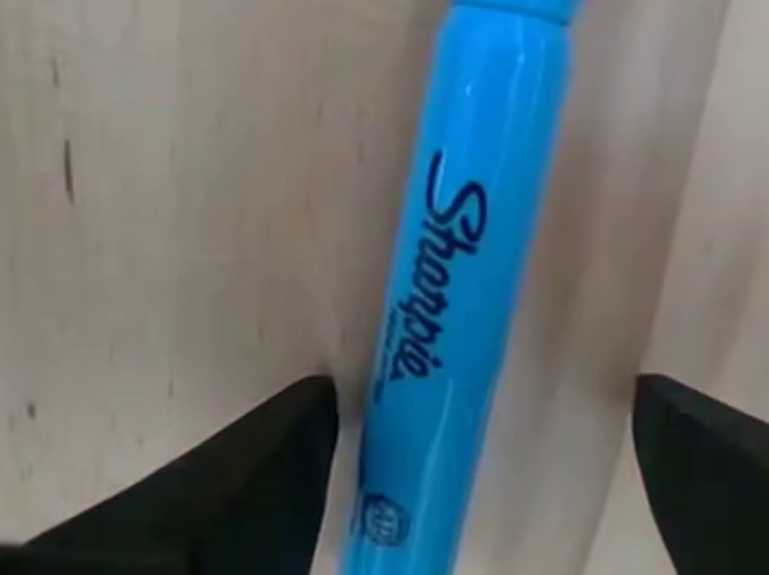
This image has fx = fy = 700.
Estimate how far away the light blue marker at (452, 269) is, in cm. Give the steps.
Actual span ≈ 1.7 cm
Endpoints: (392, 255), (518, 284)
Span in the image = √((518 − 392)² + (284 − 255)²) = 129 px
Distance from the camera = focal length × actual span ÷ span in the image = 700 × 1.7 ÷ 129 = 9.2 cm
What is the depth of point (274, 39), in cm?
8.6
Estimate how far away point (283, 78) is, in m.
0.09
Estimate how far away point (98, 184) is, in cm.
9.0
